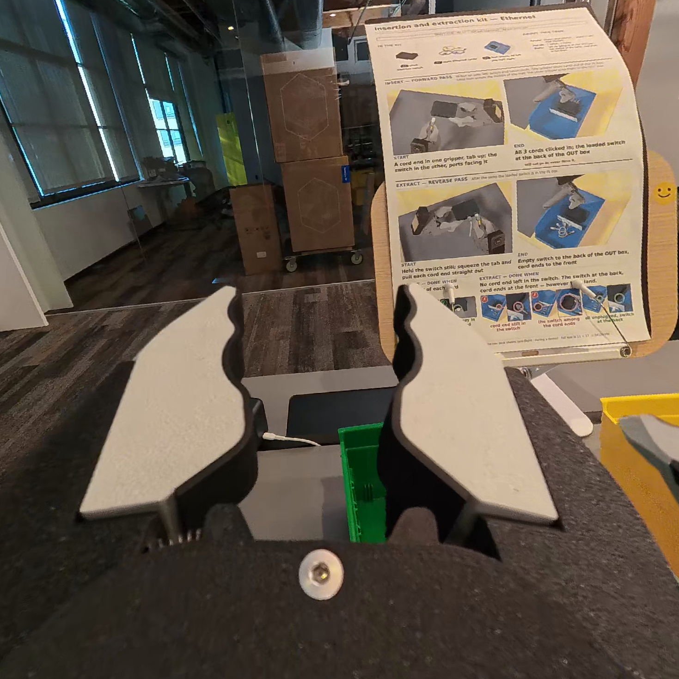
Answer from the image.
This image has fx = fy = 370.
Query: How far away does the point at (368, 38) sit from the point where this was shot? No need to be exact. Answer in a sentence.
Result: The camera is 17 in from the point at (368, 38).
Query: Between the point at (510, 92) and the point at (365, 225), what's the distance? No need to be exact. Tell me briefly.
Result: Roughly 138 in in a straight line.
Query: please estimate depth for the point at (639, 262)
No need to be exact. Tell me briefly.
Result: Maybe 17 in.
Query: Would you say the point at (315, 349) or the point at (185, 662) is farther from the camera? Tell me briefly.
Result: The point at (315, 349).
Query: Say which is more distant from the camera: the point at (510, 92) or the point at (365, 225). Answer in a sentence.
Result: The point at (365, 225) is deeper.
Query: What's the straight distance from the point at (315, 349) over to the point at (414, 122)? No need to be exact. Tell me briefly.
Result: Approximately 70 in.
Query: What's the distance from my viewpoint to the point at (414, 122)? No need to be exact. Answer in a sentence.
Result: I'd say 16 in.
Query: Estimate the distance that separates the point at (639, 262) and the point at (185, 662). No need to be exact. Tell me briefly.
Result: About 21 in, straight-line.
